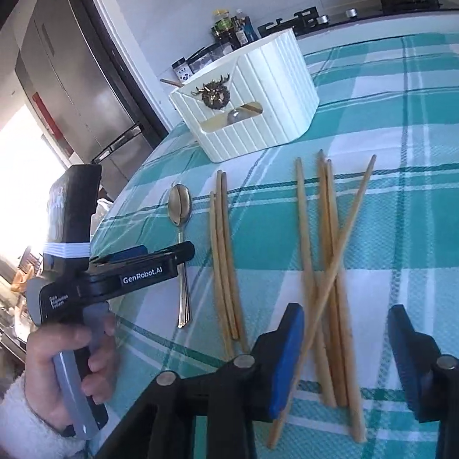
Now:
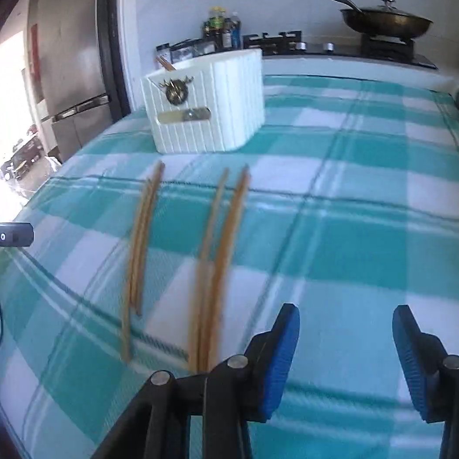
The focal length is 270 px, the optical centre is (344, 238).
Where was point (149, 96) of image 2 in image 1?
[185, 109]
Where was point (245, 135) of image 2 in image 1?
[306, 118]
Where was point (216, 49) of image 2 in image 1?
[234, 48]
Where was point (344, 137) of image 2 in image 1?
[414, 97]
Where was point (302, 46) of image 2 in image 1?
[324, 19]
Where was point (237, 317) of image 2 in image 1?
[367, 328]
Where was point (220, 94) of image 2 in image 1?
[266, 83]
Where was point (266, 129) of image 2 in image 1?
[324, 109]
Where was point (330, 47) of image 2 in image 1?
[353, 12]
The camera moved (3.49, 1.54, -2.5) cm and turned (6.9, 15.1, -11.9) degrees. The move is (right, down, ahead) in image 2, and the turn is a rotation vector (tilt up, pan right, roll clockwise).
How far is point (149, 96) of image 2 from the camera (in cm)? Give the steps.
Same point in image 1: (185, 109)
Lens distortion: too large to triangulate
Depth by eye ~ 25.6 cm
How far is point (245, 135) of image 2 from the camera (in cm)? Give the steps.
Same point in image 1: (306, 118)
Lens distortion: too large to triangulate
Depth by eye ~ 33.4 cm
